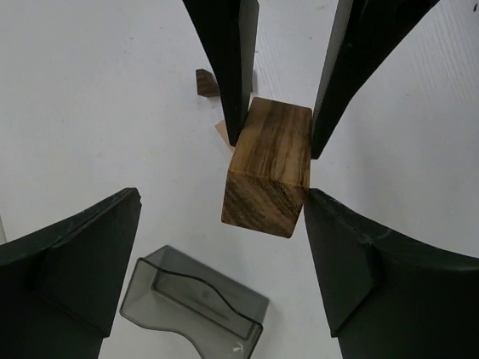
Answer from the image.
Q: Would moving the gripper 2.7 cm in its pointing direction leave it still before the grey bin at (196, 312)? Yes or no?
A: Yes
Q: What distance is the small dark block at (206, 82) from the robot's fingertips?
A: 25.5 cm
Q: Say whether the grey bin at (196, 312) is left of the gripper. Yes or no?
A: Yes
